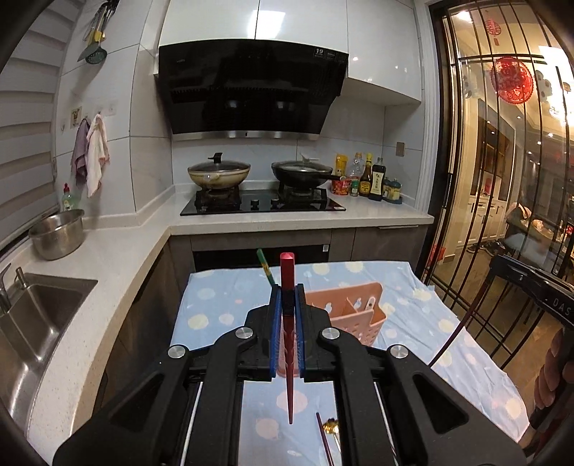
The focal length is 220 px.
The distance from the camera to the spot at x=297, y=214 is 37.3 in.
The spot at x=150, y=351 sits 18.9 in from the camera.
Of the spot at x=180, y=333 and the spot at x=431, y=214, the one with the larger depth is the spot at x=431, y=214.
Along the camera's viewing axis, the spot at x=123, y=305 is 14.6 in out.
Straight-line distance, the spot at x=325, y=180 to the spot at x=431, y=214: 26.4 in.
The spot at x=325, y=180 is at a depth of 43.0 in.
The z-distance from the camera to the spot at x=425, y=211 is 44.1 in.
